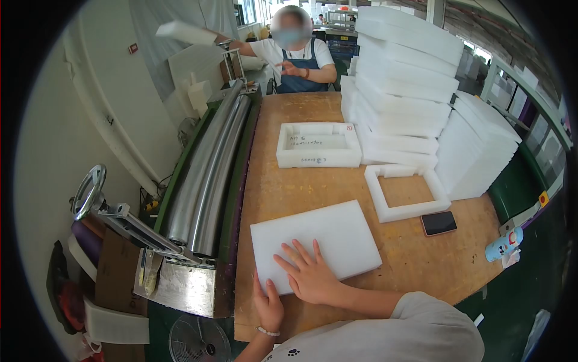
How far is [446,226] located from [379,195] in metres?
0.611

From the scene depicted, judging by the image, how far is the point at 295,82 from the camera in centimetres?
98.7

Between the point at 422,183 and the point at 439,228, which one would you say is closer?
the point at 422,183

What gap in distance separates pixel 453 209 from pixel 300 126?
2.272 feet

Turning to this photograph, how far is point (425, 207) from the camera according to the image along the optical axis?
1.678ft

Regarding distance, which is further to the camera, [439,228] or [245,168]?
[439,228]

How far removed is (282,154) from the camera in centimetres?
63.9

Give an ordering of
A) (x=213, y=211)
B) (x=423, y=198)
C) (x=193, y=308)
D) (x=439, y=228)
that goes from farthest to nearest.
(x=439, y=228)
(x=423, y=198)
(x=213, y=211)
(x=193, y=308)

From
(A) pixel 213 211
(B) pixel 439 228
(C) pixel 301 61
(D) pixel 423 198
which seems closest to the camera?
(A) pixel 213 211

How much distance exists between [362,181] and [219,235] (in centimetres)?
49.6

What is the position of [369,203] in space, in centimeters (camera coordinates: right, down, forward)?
(23.9, 3.6, 56.9)

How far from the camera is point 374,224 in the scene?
530 mm

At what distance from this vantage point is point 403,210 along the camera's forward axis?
1.647ft

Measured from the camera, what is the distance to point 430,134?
20.13 inches

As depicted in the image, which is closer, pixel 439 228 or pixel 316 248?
pixel 316 248

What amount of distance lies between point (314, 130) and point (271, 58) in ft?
2.011

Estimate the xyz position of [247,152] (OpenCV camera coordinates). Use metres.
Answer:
(-0.191, -0.161, 0.711)

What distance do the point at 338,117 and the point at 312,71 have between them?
36.9cm

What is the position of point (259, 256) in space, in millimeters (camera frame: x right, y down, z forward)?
(-90, 158, 431)

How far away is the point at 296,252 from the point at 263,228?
111 mm

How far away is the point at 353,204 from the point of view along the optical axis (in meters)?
0.497

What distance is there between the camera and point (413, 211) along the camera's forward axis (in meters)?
0.505

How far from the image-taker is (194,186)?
0.410 metres
